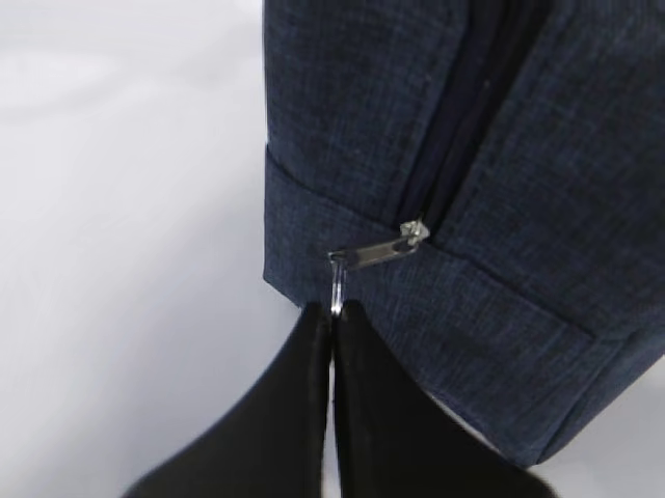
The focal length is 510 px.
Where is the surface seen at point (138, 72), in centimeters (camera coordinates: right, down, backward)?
(-12.9, -10.4, -33.9)

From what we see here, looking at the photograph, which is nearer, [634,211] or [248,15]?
[634,211]

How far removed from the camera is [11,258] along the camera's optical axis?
0.250m

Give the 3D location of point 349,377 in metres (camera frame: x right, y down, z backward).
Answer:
(0.002, 0.025, -0.085)

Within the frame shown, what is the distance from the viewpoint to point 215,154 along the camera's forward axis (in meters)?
0.286

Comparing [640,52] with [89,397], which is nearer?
[640,52]

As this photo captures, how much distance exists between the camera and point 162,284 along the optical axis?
23.5 centimetres

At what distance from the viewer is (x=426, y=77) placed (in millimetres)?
93

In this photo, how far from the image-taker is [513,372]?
0.450 ft

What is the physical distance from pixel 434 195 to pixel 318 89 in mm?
33

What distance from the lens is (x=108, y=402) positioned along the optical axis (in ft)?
0.668

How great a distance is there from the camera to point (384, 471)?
6.0 cm

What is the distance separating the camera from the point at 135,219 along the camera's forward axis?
0.261 m

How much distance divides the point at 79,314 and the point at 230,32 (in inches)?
8.81

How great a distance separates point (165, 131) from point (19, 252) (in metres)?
0.101

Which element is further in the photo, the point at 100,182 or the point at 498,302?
the point at 100,182

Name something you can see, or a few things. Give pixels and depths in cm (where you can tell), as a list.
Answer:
- bag [498,186]: 10.0 cm
- slider [386,249]
